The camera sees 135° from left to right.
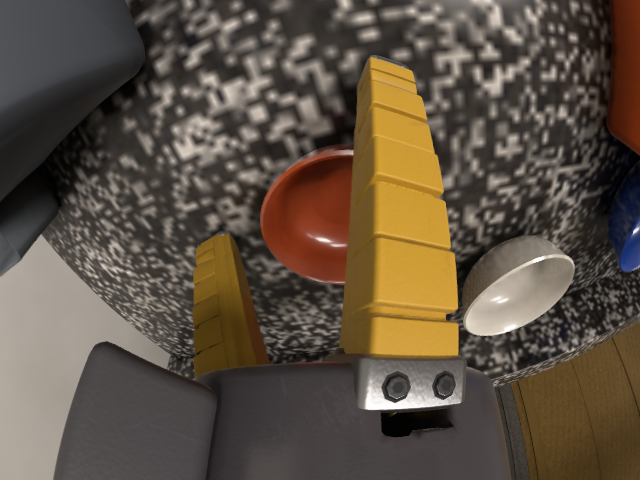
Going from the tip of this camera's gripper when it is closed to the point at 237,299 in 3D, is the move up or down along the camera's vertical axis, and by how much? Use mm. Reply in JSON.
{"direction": "down", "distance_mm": 39}

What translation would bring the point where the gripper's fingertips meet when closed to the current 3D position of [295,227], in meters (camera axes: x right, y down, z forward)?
(-0.020, 0.008, -0.009)

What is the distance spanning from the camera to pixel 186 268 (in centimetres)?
17.5

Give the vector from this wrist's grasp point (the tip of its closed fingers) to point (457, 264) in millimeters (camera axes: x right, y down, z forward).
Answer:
(85, 31, 26)

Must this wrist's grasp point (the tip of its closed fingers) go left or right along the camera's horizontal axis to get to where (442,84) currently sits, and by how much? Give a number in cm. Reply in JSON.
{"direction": "right", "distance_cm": 4.4}

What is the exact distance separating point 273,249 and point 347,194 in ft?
0.14

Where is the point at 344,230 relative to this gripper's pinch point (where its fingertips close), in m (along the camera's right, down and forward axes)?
(0.005, 0.009, -0.002)

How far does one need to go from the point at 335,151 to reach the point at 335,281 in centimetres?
6.7

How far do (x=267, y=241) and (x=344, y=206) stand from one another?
41mm

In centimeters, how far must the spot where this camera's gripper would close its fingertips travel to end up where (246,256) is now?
6.4

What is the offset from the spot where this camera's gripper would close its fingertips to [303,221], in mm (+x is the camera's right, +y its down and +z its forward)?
(-16, 5, -7)

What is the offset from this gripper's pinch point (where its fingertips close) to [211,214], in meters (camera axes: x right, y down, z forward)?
(-0.068, 0.000, 0.003)

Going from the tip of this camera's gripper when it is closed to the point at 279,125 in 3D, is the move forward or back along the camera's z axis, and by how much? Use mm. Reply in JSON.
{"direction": "back", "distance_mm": 31}

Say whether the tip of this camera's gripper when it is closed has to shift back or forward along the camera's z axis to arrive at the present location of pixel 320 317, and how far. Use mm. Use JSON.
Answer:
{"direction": "forward", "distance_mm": 70}

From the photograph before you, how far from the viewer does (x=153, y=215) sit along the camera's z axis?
0.471 feet

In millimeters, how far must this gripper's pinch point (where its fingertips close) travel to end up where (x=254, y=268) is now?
68

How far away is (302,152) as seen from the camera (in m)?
0.12

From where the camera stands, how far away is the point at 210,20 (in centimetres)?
7.7

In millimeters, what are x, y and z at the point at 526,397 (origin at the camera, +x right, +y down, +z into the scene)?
(1157, 882, 1033)

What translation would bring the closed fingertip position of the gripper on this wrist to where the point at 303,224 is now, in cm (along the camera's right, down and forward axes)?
(-1.6, 0.7, -0.7)
